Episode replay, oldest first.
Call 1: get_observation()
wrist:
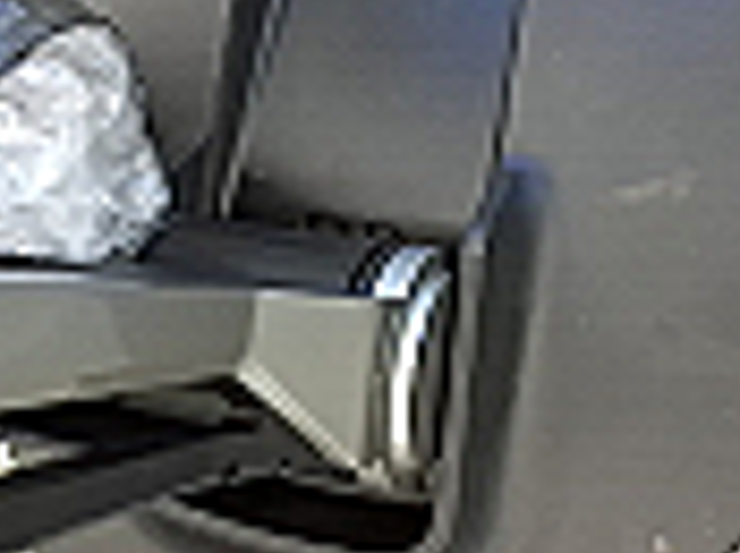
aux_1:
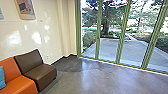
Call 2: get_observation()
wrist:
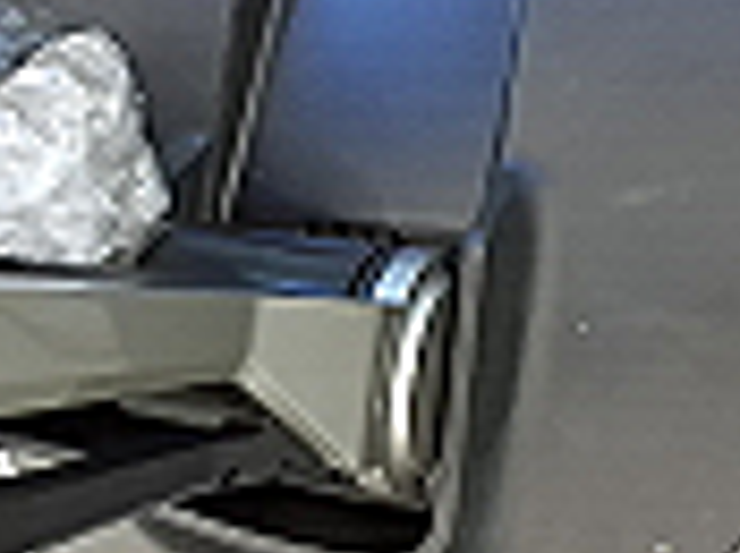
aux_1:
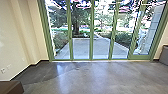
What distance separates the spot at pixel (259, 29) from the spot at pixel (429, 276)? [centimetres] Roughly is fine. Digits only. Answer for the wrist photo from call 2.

26

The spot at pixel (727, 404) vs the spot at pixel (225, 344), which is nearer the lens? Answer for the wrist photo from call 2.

spot at pixel (225, 344)

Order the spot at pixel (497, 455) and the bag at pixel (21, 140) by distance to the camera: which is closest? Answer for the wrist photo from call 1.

bag at pixel (21, 140)

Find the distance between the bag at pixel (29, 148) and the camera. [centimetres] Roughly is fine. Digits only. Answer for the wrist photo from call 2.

34

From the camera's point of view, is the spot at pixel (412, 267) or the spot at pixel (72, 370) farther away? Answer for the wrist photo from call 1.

spot at pixel (412, 267)

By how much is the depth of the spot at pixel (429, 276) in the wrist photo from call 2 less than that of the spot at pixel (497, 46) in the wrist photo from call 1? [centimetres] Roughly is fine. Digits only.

9

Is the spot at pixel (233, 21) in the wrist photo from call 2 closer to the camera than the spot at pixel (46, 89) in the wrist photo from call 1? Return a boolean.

false

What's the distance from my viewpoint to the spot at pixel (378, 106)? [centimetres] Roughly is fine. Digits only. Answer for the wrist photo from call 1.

47

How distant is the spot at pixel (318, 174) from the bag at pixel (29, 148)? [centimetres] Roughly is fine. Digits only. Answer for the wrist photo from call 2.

19

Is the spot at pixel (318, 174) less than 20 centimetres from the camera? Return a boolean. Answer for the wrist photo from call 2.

false

